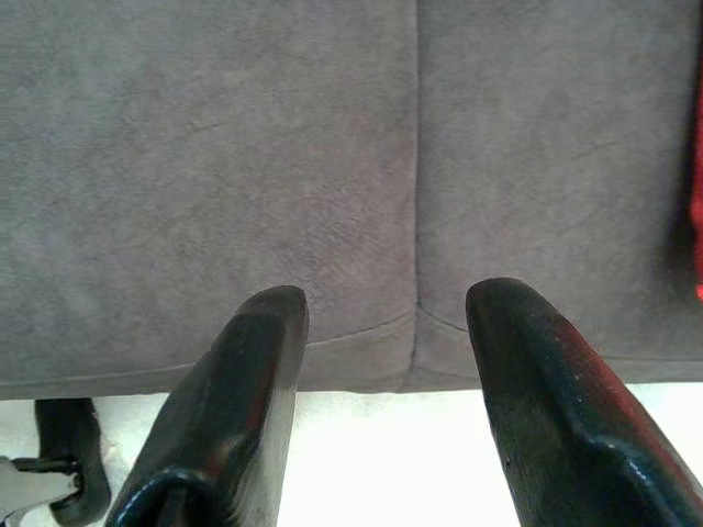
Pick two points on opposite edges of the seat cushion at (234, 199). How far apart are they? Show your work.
Physical size ≈ 20.6 cm
Edges: (10, 199), (414, 199)
Size in the image = 414 - 10 = 404 px
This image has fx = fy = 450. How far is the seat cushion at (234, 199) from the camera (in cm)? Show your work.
Depth = focal length * physical size / size in the image = 450 * 20.6 / 404 = 22.9 cm
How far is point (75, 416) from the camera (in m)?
0.625
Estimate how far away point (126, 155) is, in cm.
22.0
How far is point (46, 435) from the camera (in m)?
0.616
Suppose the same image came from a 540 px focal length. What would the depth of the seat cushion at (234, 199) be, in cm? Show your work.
Depth = focal length * physical size / size in the image = 540 * 20.6 / 404 = 27.5 cm
